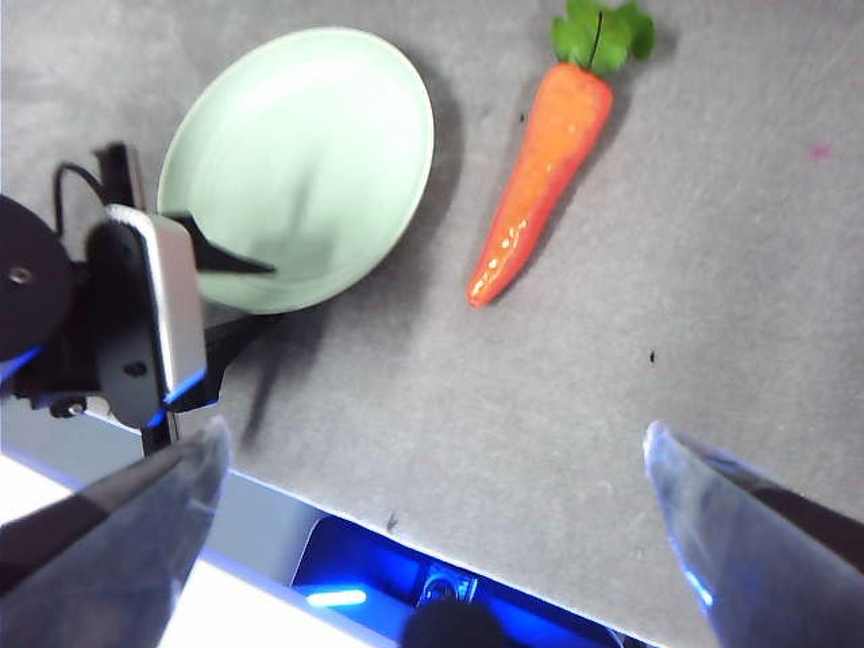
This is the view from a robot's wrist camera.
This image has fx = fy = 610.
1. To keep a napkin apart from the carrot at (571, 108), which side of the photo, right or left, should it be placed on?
left
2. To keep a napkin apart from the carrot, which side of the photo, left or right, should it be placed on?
left
